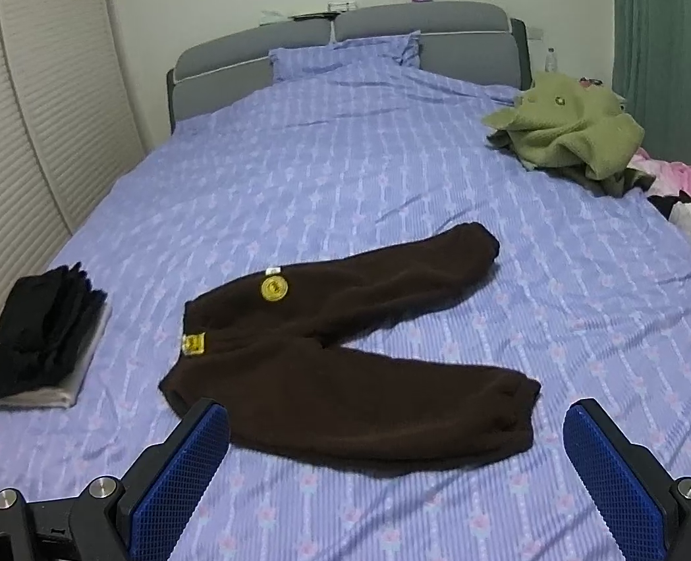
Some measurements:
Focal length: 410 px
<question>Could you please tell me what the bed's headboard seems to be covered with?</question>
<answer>It seems to be covered with grey padded upholstery, perhaps leather or fabric.</answer>
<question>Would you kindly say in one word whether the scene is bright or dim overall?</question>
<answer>Dim</answer>
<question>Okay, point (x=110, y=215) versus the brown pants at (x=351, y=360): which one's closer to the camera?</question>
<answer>the brown pants at (x=351, y=360)</answer>
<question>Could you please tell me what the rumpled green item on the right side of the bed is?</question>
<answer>A crumpled piece of green cloth</answer>
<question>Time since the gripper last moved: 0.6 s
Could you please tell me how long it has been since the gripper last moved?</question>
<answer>0.6 seconds</answer>
